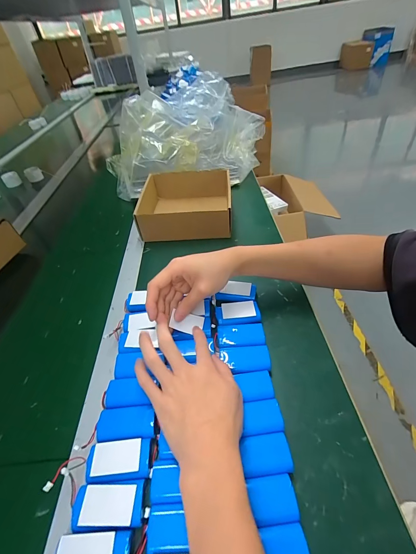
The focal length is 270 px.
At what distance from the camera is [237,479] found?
223 millimetres

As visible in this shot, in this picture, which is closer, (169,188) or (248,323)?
(248,323)

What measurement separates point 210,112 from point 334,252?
50.5 cm

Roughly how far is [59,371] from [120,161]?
0.607 m

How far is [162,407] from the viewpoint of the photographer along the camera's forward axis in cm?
29.5

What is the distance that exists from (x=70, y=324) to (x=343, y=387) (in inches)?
16.75

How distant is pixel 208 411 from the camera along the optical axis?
27.4cm

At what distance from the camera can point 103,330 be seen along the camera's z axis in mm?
445

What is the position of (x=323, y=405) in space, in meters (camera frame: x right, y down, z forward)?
(0.140, 0.156, 0.329)

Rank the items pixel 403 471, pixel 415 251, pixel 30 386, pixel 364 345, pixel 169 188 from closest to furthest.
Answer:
1. pixel 415 251
2. pixel 30 386
3. pixel 169 188
4. pixel 403 471
5. pixel 364 345

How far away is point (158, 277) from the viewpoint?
37.1 cm

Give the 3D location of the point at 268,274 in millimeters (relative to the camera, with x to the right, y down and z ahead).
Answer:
(91, -4, 410)

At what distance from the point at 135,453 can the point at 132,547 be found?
73mm

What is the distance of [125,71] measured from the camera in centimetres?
216.1

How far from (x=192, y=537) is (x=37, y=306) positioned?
45.5 cm

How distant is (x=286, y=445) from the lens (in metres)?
0.293

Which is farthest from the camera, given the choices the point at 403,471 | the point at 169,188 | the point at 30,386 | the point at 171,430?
the point at 403,471

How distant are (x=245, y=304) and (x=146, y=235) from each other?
0.920ft

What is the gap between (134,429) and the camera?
1.020 feet

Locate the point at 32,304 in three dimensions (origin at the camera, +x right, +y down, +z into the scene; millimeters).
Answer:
(-334, 53, 518)

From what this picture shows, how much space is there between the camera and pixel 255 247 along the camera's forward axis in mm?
411

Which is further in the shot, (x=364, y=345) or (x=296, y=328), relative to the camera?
(x=364, y=345)

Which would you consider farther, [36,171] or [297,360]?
[36,171]
